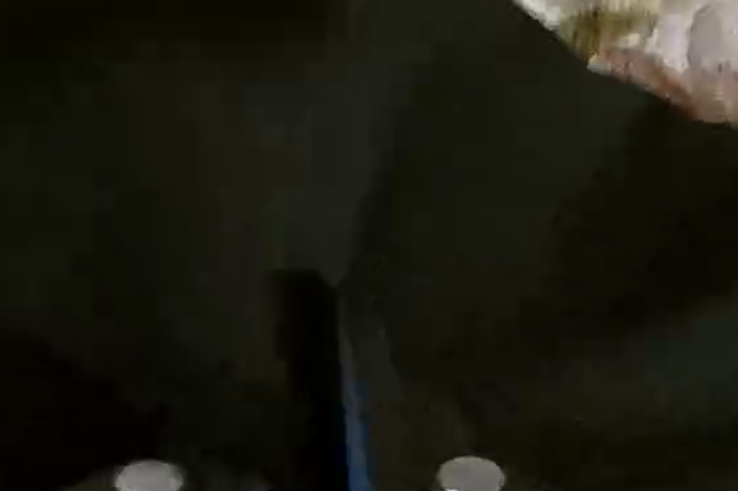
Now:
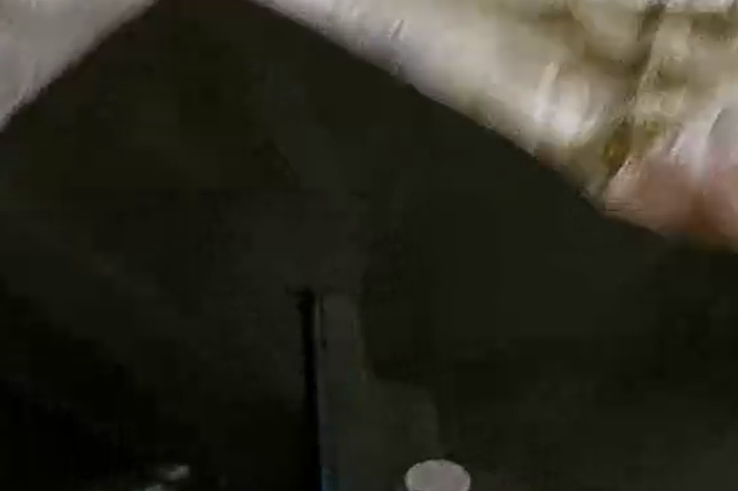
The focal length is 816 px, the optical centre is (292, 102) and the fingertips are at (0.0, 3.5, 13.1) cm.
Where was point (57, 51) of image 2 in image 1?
out of view
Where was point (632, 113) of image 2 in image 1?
[603, 0]
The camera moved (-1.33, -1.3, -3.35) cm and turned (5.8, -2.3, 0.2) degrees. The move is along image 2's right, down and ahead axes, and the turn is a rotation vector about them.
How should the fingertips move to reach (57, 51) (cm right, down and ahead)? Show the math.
In image 1: out of view, so can't triangulate
Estimated depth ~ 19.3 cm
Right of the camera ~ -5.7 cm
Down from the camera ~ -1.3 cm
Offset = (right, down, depth) - fingertips = (-5.7, -1.3, 19.3) - (0.0, 3.5, 13.1) = (-5.7, -4.8, 6.2) cm
Would closing now pinch that exact spot? no
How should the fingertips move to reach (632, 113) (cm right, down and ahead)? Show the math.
In image 1: (603, 0)
Lens distortion: too large to triangulate
Estimated depth ~ 28.8 cm
Right of the camera ~ 12.8 cm
Down from the camera ~ 0.4 cm
Offset = (right, down, depth) - fingertips = (12.8, 0.4, 28.8) - (0.0, 3.5, 13.1) = (12.8, -3.1, 15.7) cm
Would closing now pinch that exact spot? no
